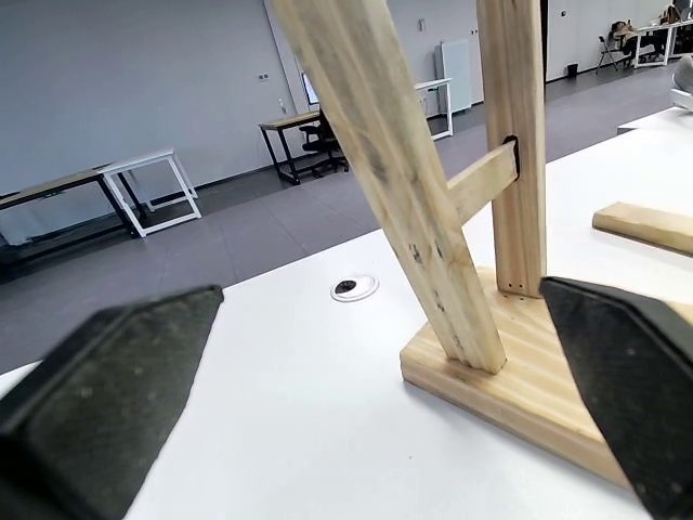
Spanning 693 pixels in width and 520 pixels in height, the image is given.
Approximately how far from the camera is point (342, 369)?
278 mm

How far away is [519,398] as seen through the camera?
0.645 feet

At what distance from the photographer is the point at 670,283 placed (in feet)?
0.965

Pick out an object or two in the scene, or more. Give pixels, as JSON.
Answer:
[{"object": "round cable grommet", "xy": [355, 288]}]

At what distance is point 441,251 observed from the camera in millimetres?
169

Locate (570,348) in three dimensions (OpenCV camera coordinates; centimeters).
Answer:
(5.2, 1.7, 8.1)

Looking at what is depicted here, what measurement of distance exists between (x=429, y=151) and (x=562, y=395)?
6.26 inches

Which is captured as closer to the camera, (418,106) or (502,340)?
(418,106)

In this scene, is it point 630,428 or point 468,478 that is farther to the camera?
point 468,478

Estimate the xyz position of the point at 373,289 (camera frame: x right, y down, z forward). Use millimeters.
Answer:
(15, 15, 377)

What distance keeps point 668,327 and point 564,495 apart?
0.167 metres

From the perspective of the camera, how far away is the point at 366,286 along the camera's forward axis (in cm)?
38.5

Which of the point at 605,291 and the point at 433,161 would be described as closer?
the point at 605,291

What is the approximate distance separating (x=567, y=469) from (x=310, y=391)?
0.177 meters

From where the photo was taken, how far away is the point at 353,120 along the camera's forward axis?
14.3 cm

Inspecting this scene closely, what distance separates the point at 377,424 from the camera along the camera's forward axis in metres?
0.229

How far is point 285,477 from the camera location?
0.209 metres

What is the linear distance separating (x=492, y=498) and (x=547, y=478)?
33mm
